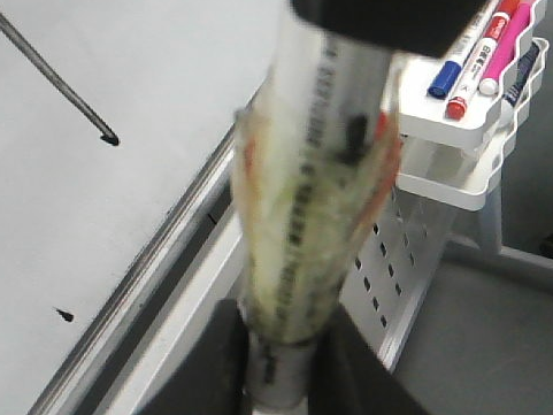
camera depth of the white tray at <481, 130> = 42 centimetres
camera-to-spot at pixel <0, 87> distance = 19 centimetres
the spot at pixel <460, 300> distance from lens = 106 centimetres
